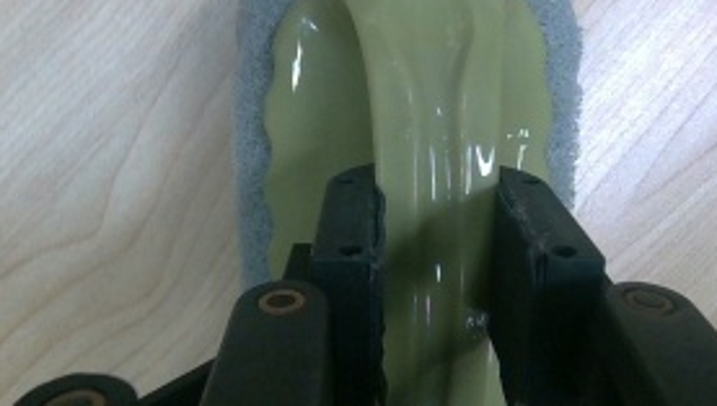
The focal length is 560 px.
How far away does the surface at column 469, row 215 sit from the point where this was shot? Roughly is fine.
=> 9 cm
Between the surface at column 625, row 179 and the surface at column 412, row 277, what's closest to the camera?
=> the surface at column 412, row 277
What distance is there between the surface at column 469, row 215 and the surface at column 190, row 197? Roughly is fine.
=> 11 cm
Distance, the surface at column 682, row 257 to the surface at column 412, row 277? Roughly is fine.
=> 13 cm
